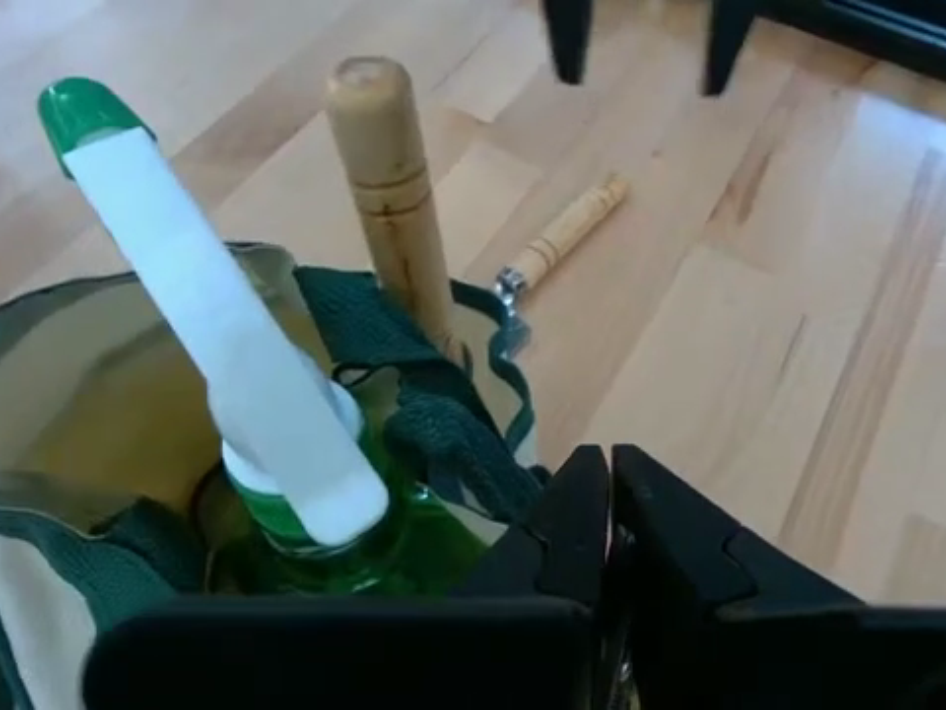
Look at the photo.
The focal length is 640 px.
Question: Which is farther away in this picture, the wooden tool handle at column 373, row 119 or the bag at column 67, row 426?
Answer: The bag

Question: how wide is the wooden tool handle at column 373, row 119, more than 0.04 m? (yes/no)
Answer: No

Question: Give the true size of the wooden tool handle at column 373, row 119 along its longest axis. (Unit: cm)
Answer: About 5.7 cm

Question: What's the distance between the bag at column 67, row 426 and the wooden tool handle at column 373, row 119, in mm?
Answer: About 103 mm

